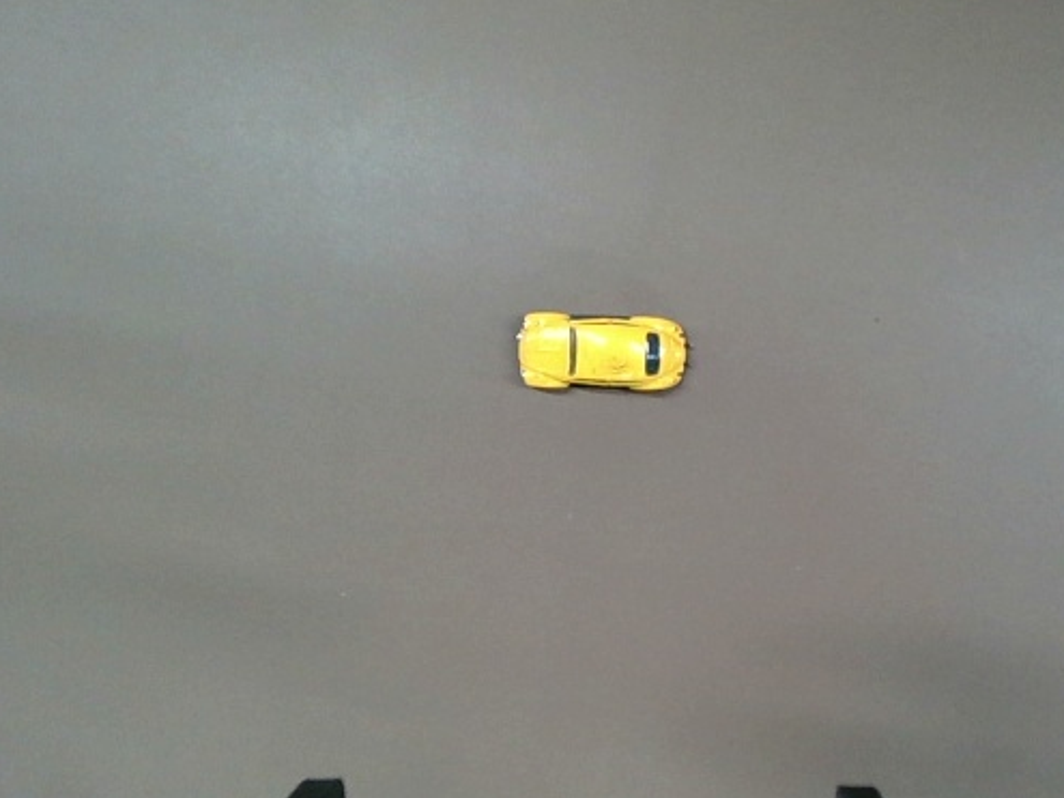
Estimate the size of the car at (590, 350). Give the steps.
True size ≈ 10.6 cm
Edge pixels: (518, 349), (686, 353)
Size in pixels = √((686 - 518)² + (353 - 349)²) = 168 px
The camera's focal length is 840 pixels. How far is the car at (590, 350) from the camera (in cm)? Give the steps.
Distance from the camera = focal length × true size / size in pixels = 840 × 10.6 / 168 = 53.0 cm
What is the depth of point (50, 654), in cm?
60.2
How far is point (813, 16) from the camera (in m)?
0.509
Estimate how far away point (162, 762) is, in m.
0.612
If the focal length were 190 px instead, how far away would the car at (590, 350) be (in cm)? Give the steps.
Distance from the camera = focal length × true size / size in pixels = 190 × 10.6 / 168 = 12.0 cm
